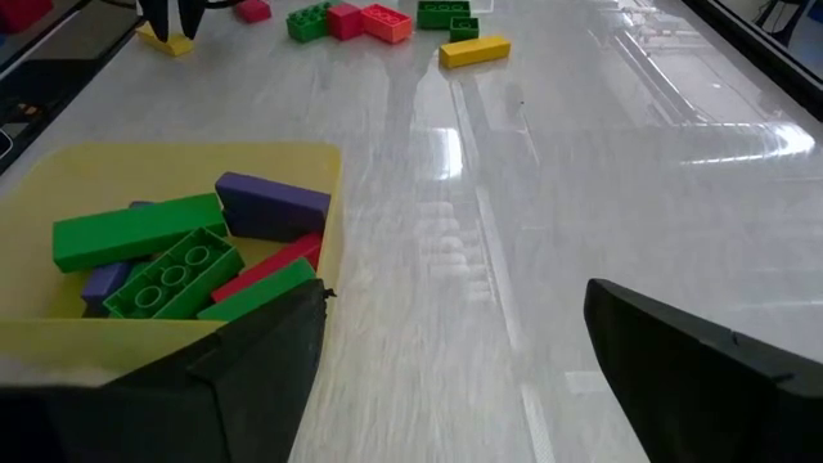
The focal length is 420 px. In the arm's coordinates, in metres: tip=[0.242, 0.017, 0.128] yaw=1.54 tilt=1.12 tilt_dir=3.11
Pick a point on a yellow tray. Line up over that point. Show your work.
Yellow tray: pixel (95, 178)
Where the gripper would land: below the picture
Offset right in the picture ≈ -0.222 m
Offset up in the picture ≈ 0.158 m
Picture right, in the arm's axes = (cos(yaw), sin(yaw)) = (cos(1.54), sin(1.54)) = (0.031, 1.000)
Picture up, in the arm's axes = (-sin(yaw), cos(yaw)) = (-1.000, 0.031)
Move = offset right × picture right + offset up × picture up = -0.222 × (0.031, 1.000) + 0.158 × (-1.000, 0.031) = (-0.165, -0.217) m
Target = tip + move = (0.242, 0.017) + (-0.165, -0.217) = (0.077, -0.200) m
Distance to move = √((-0.165)² + (-0.217)²) = 0.273 m
Lined up before the move (within 0.02 m)? 0.273 ≥ 0.02, so no
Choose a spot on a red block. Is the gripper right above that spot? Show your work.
Red block: pixel (304, 248)
Where the gripper would land: below the picture
Offset right in the picture ≈ -0.077 m
Offset up in the picture ≈ 0.111 m
Picture right, in the arm's axes = (cos(yaw), sin(yaw)) = (cos(1.54), sin(1.54)) = (0.031, 1.000)
Picture up, in the arm's axes = (-sin(yaw), cos(yaw)) = (-1.000, 0.031)
Move = offset right × picture right + offset up × picture up = -0.077 × (0.031, 1.000) + 0.111 × (-1.000, 0.031) = (-0.113, -0.074) m
Target = tip + move = (0.242, 0.017) + (-0.113, -0.074) = (0.129, -0.057) m
Distance to move = √((-0.113)² + (-0.074)²) = 0.135 m
Lined up (within 0.02 m)? 0.135 ≥ 0.02, so no
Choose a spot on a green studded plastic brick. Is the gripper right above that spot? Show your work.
Green studded plastic brick: pixel (167, 293)
Where the gripper would land: below the picture
Offset right in the picture ≈ -0.152 m
Offset up in the picture ≈ 0.079 m
Picture right, in the arm's axes = (cos(yaw), sin(yaw)) = (cos(1.54), sin(1.54)) = (0.031, 1.000)
Picture up, in the arm's axes = (-sin(yaw), cos(yaw)) = (-1.000, 0.031)
Move = offset right × picture right + offset up × picture up = -0.152 × (0.031, 1.000) + 0.079 × (-1.000, 0.031) = (-0.084, -0.150) m
Target = tip + move = (0.242, 0.017) + (-0.084, -0.150) = (0.158, -0.133) m
Distance to move = √((-0.084)² + (-0.150)²) = 0.172 m
Lined up (within 0.02 m)? 0.172 ≥ 0.02, so no
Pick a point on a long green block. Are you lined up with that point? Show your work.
Long green block: pixel (104, 238)
Where the gripper would land: below the picture
Offset right in the picture ≈ -0.192 m
Offset up in the picture ≈ 0.107 m
Picture right, in the arm's axes = (cos(yaw), sin(yaw)) = (cos(1.54), sin(1.54)) = (0.031, 1.000)
Picture up, in the arm's axes = (-sin(yaw), cos(yaw)) = (-1.000, 0.031)
Move = offset right × picture right + offset up × picture up = -0.192 × (0.031, 1.000) + 0.107 × (-1.000, 0.031) = (-0.113, -0.189) m
Target = tip + move = (0.242, 0.017) + (-0.113, -0.189) = (0.129, -0.172) m
Distance to move = √((-0.113)² + (-0.189)²) = 0.220 m
Lined up (within 0.02 m)? 0.220 ≥ 0.02, so no
